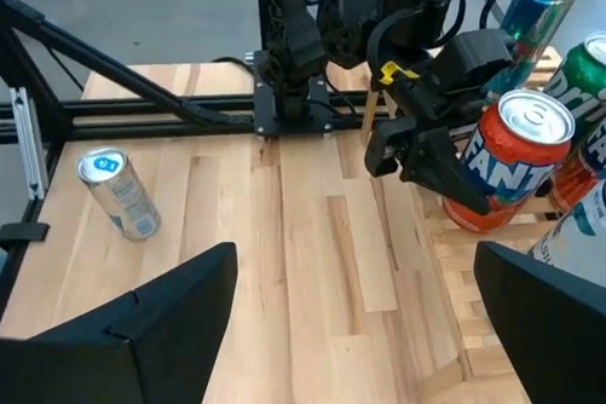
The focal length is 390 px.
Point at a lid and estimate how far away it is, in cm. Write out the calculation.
Pixel: (535, 115)
Endpoints: (500, 99), (571, 135)
Size in the image = √((571 − 500)² + (135 − 99)²) = 80 px
Actual size ≈ 5.3 cm
Distance from the camera = focal length × actual size / size in the image = 390 × 5.3 / 80 = 25.8 cm
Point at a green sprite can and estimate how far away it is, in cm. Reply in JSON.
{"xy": [599, 76], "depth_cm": 32.1}
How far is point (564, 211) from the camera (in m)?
0.37
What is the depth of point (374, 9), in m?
0.40
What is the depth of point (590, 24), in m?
2.41
